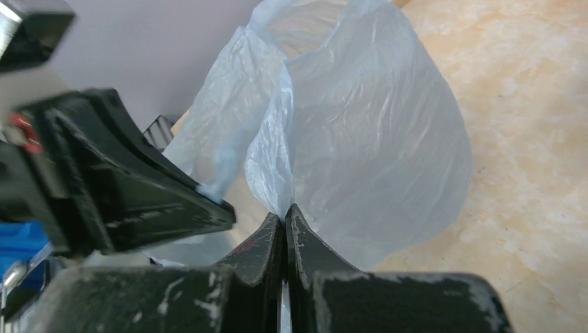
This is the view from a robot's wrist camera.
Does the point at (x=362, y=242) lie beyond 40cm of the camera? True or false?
False
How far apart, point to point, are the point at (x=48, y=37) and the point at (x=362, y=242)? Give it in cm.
24.0cm
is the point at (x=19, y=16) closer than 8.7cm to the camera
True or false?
False
